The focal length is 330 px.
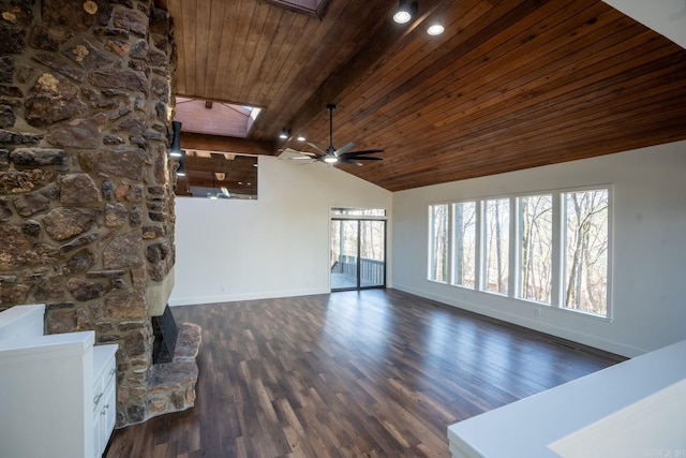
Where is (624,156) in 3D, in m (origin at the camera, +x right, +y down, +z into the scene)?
(3.68, -0.95, 4.28)

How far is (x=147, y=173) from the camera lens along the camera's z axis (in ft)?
9.61

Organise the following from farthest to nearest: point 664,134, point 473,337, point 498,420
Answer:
1. point 473,337
2. point 664,134
3. point 498,420

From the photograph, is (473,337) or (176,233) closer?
(473,337)

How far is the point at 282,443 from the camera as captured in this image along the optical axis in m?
2.52

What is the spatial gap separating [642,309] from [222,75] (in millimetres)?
6115

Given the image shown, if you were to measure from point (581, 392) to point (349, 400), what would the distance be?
2.27 meters

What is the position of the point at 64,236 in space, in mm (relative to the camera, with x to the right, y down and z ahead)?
(-2179, 59, 2561)

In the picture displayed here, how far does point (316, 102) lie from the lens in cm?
480

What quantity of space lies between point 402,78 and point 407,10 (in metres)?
1.34

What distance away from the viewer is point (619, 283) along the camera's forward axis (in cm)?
435

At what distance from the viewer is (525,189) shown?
550 centimetres

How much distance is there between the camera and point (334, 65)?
13.1 feet

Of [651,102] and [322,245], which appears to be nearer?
[651,102]

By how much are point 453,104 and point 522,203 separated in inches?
103

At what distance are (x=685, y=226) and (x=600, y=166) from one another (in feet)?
3.89

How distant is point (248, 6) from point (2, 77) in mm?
1957

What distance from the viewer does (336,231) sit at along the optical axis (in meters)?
8.47

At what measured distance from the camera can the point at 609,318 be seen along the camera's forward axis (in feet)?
14.5

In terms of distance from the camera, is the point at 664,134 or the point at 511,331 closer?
the point at 664,134

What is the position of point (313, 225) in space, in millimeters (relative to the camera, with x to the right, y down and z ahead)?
(-729, -80, 8086)

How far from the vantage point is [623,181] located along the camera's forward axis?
4.31 metres

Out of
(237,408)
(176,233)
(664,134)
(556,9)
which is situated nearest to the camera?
(556,9)
